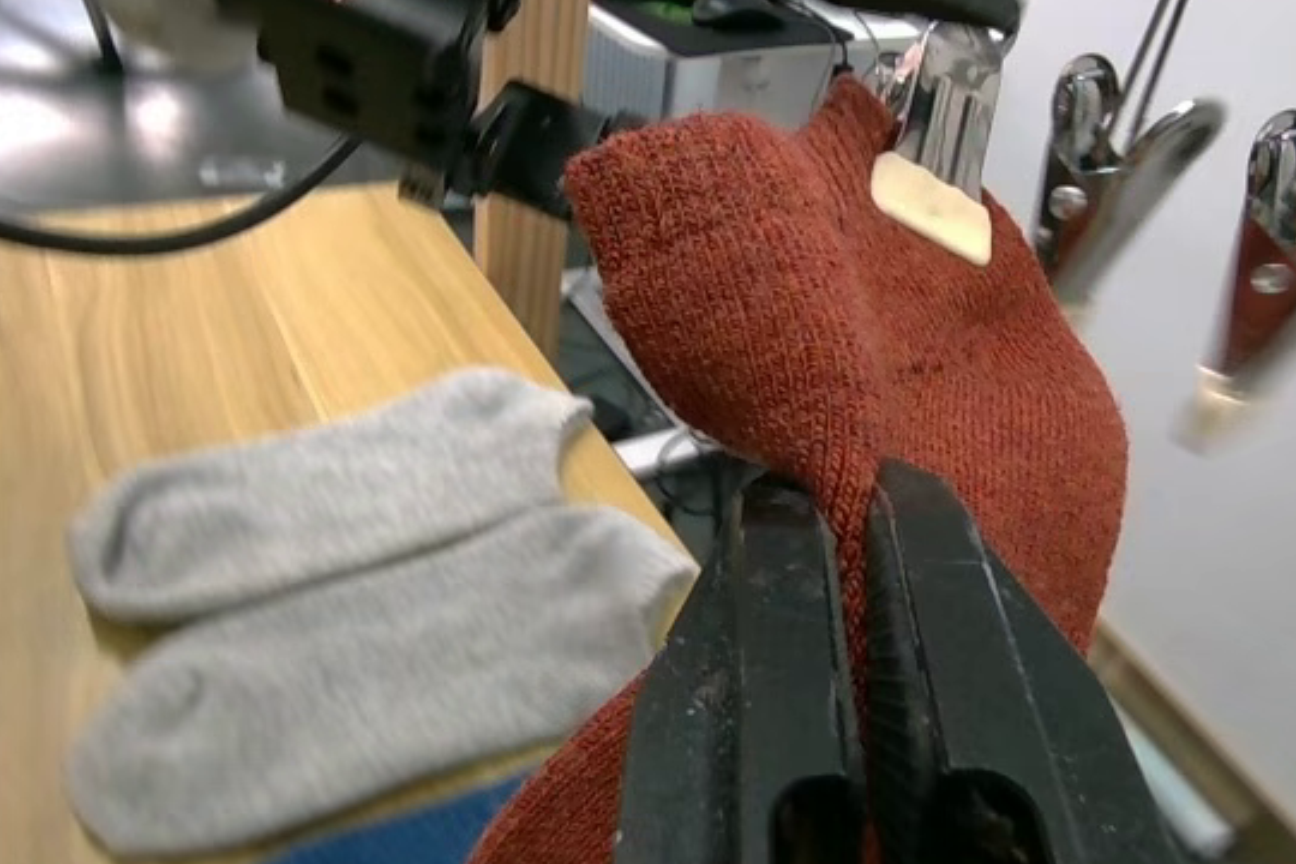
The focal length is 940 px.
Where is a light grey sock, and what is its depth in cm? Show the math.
Pixel: (200, 534)
Endpoints: (76, 570), (584, 419)
Apparent size = √((584 − 76)² + (570 − 419)²) = 530 px
Real size ≈ 18.7 cm
Depth = focal length × real size ÷ apparent size = 940 × 18.7 ÷ 530 = 33.2 cm
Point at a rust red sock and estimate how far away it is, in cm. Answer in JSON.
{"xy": [807, 332], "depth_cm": 9.2}
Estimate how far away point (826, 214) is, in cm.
10.1
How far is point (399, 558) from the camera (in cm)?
33.1
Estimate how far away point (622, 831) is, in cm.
5.8
